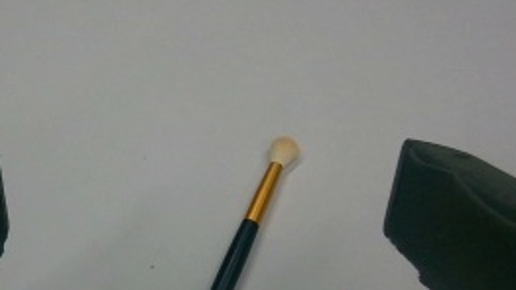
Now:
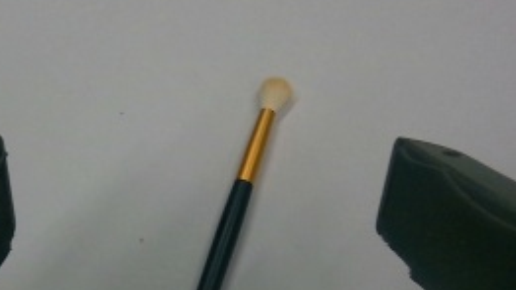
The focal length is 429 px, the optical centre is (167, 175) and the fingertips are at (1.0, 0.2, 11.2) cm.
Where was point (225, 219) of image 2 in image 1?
[231, 254]
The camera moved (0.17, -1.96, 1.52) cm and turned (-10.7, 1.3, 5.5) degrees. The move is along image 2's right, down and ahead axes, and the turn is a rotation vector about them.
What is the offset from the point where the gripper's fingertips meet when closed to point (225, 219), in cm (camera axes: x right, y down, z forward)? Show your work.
Same point in image 1: (231, 254)
Lens distortion: small
Without the rotation = (231, 254) rotated by (10.7, -1.3, -5.5) degrees = (223, 167)
Parallax in y = 167 − 219 = -52 px
Pixels from centre = 167 − 175 = -8 px
Depth = (focal length × move down − pixels from centre × move ahead) / parallax = (429 × (-1.96) − (-8) × 1.52) / (-52) = (-840.84 − (-12.16)) / (-52) = -828.68 / (-52) = 15.9 cm
Right of the camera = (x − centre x) × depth / focal length = (225 − 167) × 15.9 / 429 = 2.1 cm
Down from the camera = (y − centre y) × depth / focal length = (219 − 175) × 15.9 / 429 = 1.6 cm
From the fingertips = (right, down, depth) − fingertips = (2.1, 1.6, 15.9) − (1.0, 0.2, 11.2) = (1.1, 1.4, 4.7) cm
Would closing now pinch that exact spot? no
